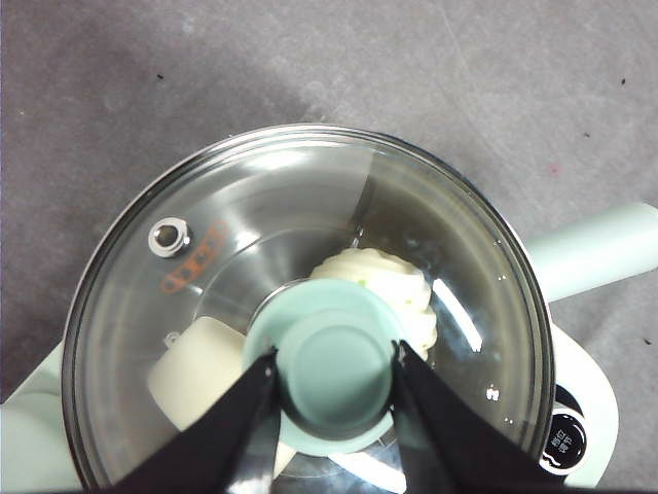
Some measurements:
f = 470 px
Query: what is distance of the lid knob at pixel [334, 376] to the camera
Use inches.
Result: 4.1 inches
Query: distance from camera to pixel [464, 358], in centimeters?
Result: 17.2 centimeters
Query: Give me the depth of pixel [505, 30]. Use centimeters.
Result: 33.3 centimeters
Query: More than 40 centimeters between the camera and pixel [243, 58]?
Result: no
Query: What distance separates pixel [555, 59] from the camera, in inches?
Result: 13.2 inches
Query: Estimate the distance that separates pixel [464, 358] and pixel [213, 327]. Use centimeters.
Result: 9.3 centimeters
